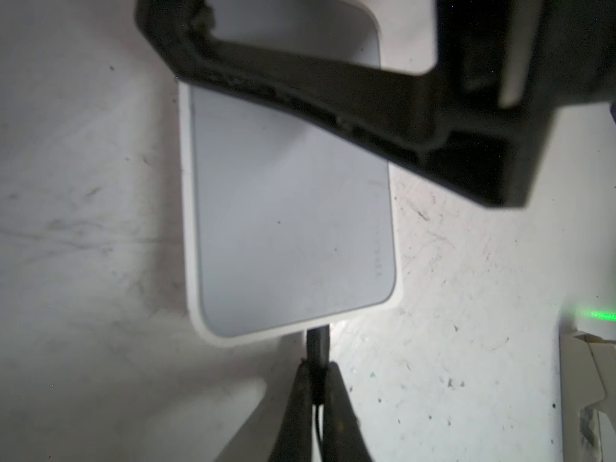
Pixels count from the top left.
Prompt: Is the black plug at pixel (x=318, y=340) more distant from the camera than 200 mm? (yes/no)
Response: No

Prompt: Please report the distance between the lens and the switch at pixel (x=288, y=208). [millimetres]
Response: Approx. 83 mm

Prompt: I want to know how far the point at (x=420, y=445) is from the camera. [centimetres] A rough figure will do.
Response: Approx. 12 cm

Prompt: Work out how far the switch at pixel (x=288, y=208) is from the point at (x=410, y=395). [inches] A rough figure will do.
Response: Approx. 4 in

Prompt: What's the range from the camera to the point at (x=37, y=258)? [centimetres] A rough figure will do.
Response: Approx. 7 cm

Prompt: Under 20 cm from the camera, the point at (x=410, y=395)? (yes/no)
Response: Yes

